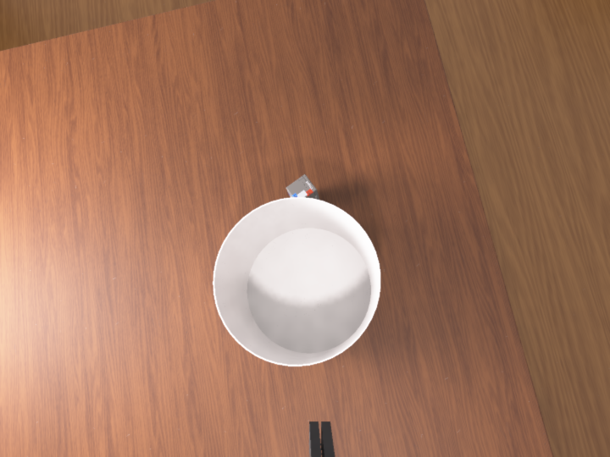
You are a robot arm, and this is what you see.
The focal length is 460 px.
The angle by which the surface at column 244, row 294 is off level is 85 deg.
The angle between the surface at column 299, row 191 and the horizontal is 0 deg.
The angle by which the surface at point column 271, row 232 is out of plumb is 2 deg.
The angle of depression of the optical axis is 77 deg.
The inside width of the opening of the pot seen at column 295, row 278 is 17.5 cm.
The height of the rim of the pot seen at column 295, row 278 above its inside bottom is 14.0 cm.
